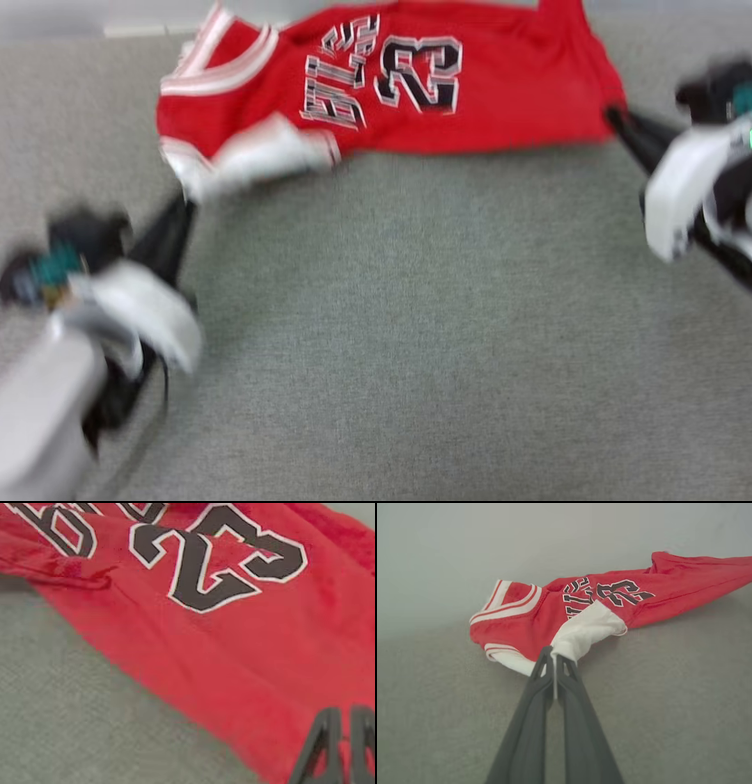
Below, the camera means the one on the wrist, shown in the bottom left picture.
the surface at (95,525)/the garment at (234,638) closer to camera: the garment at (234,638)
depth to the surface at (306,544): 11.2 in
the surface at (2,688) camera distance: 9.7 in
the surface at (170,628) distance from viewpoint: 9.6 in
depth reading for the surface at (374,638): 9.1 in
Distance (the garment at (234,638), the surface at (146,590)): 2.2 in
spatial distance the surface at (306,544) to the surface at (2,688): 7.3 in
